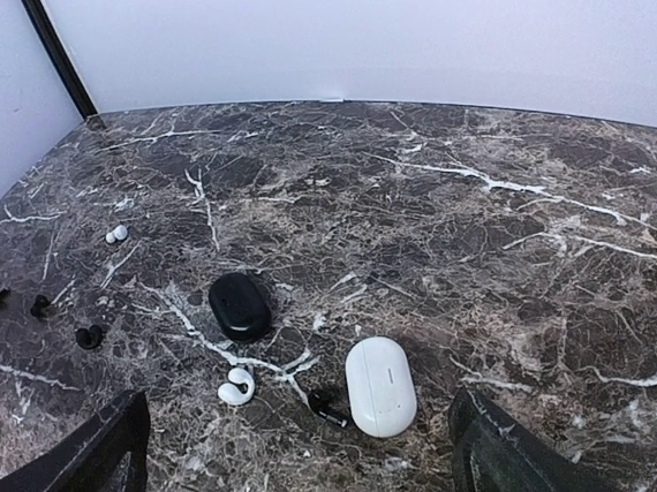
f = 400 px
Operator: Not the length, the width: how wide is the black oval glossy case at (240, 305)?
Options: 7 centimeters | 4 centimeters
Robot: 4 centimeters
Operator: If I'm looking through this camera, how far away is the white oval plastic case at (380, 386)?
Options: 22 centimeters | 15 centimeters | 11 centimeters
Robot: 22 centimeters
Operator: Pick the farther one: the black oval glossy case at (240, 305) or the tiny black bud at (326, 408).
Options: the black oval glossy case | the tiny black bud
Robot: the black oval glossy case
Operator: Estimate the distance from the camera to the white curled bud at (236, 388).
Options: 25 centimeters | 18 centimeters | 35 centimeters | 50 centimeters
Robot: 25 centimeters
